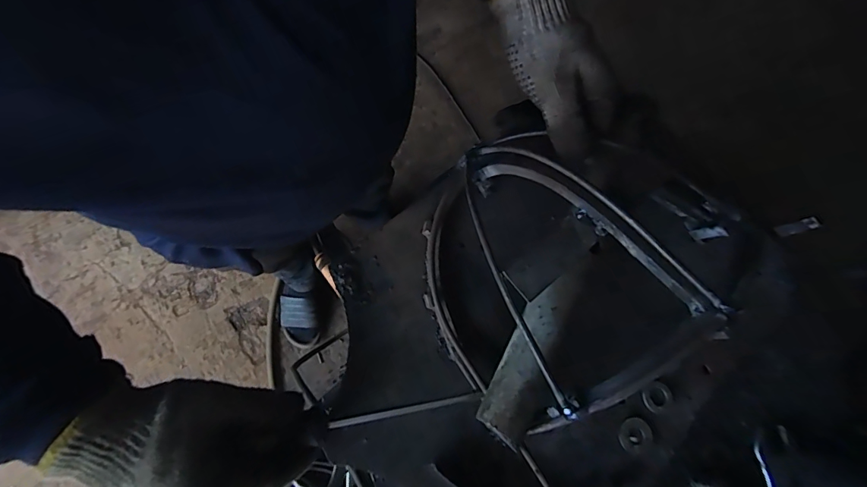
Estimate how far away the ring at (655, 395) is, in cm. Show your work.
Edges: (645, 406), (669, 387)
True span ≈ 2.5 cm
Span in the image = √((669 − 645)² + (406 − 387)²) = 31 px
Focal length ≈ 440 px
Distance from the camera = focal length × true span ÷ span in the image = 440 × 2.5 ÷ 31 = 35.5 cm
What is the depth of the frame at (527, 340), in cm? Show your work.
Edges: (456, 165), (674, 368)
True span ≈ 21.7 cm
Span in the image = √((674 − 456)² + (368 − 165)²) = 298 px
Distance from the camera = focal length × true span ÷ span in the image = 440 × 21.7 ÷ 298 = 32.0 cm
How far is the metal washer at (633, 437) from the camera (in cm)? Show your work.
Edges: (635, 416), (635, 454)
True span ≈ 3.0 cm
Span in the image = 454 − 416 = 38 px
Distance from the camera = focal length × true span ÷ span in the image = 440 × 3.0 ÷ 38 = 34.7 cm
